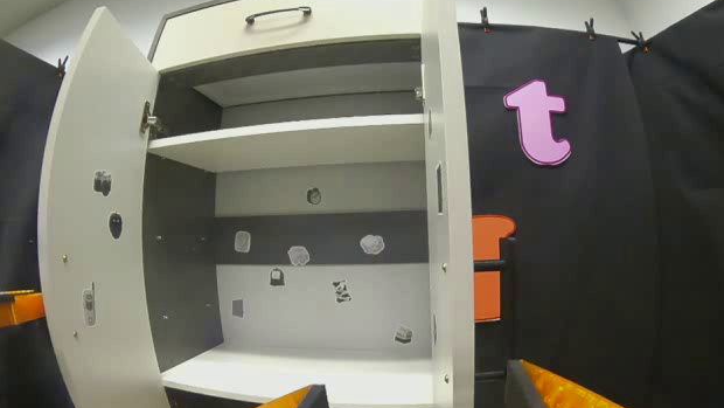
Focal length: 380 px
What's the range from the camera to the dark handle at (278, 14)? Answer in cm. ~45.1 cm
Camera distance of point (167, 34)? Answer in cm. ~48.3 cm
Report the depth value at point (676, 225). Answer in cm. ~68.5 cm
Point (589, 80) is how far from the camera? Answer in cm. ~78.5 cm
Find out if point (566, 333) is farther than 50 cm from the camera yes
